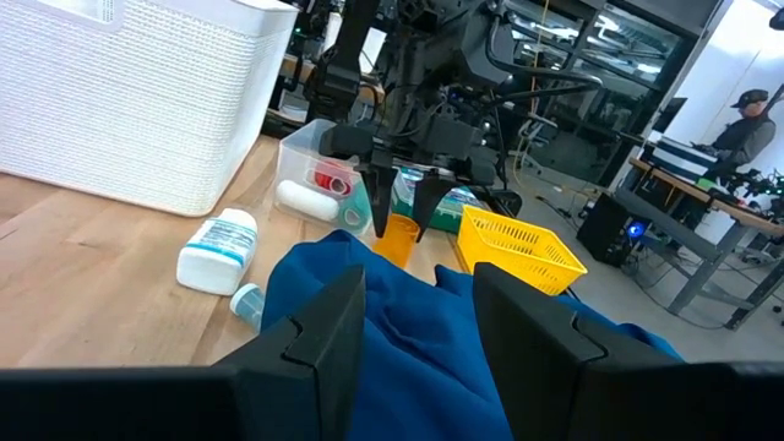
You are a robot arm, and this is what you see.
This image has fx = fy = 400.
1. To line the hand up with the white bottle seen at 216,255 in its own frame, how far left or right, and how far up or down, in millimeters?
left: 146 millimeters, down: 80 millimeters
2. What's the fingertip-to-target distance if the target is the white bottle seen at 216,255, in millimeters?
251 millimeters
